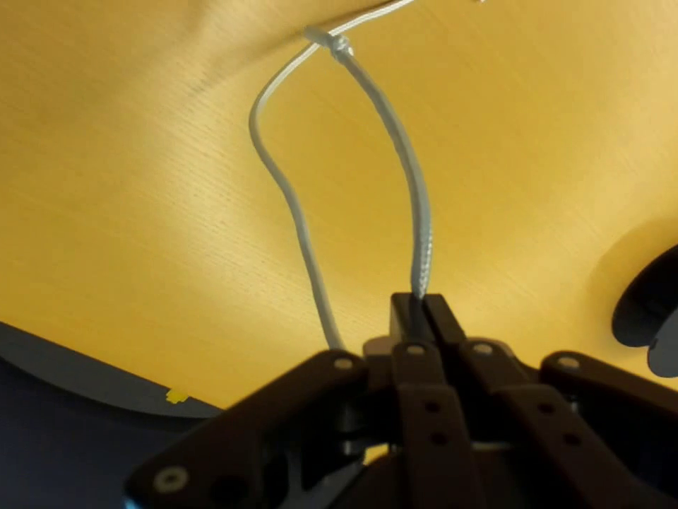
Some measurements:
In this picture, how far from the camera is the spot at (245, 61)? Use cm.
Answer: 39.5 centimetres
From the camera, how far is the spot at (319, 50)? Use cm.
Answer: 40.8 centimetres
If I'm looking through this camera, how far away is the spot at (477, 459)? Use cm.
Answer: 9.2 centimetres
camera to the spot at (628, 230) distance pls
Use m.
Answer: 0.657 metres
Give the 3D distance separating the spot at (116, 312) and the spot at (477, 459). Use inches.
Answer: 17.9 inches
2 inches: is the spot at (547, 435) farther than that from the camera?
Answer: Yes
